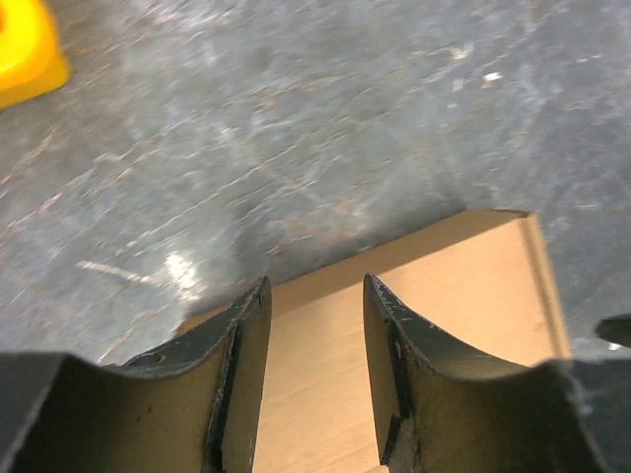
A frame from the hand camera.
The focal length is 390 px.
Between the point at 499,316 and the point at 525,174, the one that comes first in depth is the point at 499,316.
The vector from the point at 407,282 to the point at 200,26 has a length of 0.17 metres.
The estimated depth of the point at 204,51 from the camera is 0.20 metres.
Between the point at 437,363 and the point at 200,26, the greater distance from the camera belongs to the point at 200,26.
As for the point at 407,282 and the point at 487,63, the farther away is the point at 487,63.
